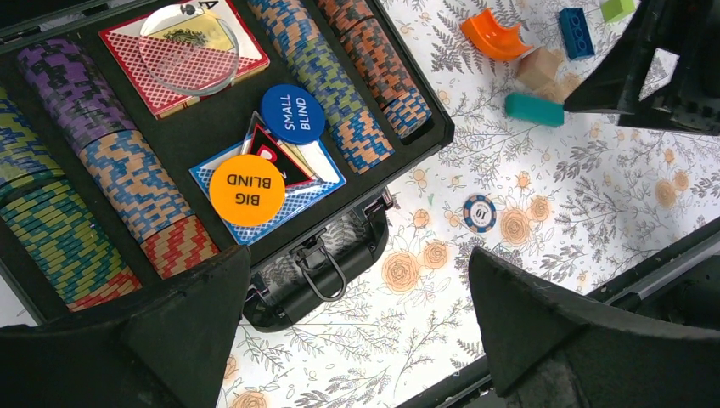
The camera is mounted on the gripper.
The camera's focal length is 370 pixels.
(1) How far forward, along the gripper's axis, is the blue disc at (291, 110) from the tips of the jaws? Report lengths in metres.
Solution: About 0.143m.
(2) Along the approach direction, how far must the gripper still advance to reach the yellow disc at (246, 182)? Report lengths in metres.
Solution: About 0.087m.
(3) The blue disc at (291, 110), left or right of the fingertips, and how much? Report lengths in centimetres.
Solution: 4.9cm left.
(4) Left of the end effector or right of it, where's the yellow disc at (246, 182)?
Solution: Left.
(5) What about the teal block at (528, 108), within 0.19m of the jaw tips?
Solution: Nope.
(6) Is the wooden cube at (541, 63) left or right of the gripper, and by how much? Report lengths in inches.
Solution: 7.9in right.
